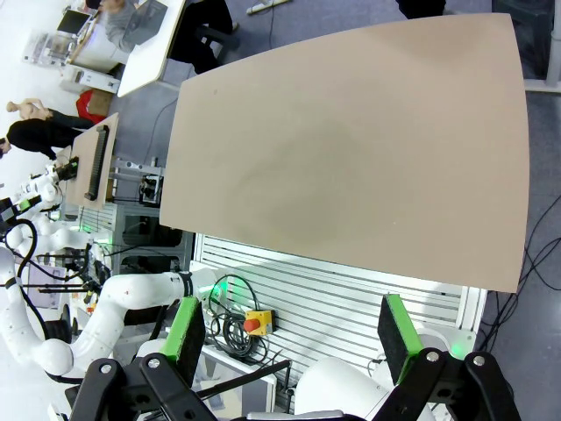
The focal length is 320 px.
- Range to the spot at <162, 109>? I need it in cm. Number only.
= 325.6
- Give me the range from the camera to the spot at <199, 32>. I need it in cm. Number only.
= 214.2
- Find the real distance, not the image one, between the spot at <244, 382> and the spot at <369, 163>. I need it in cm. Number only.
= 60.3
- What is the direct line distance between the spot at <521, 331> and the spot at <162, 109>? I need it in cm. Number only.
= 367.6
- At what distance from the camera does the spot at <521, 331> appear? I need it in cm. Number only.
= 108.4
